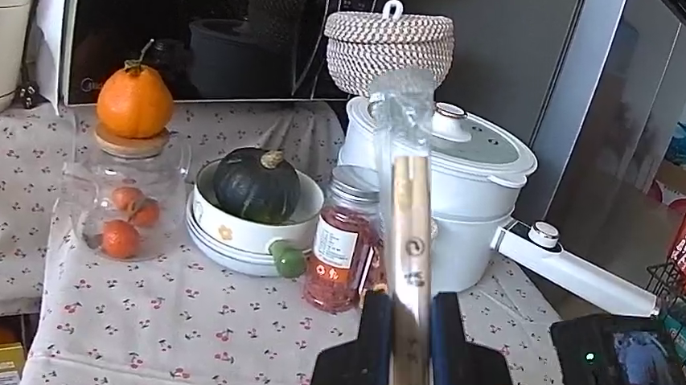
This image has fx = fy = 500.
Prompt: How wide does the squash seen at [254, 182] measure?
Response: 97mm

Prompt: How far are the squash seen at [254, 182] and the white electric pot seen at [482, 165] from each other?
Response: 239mm

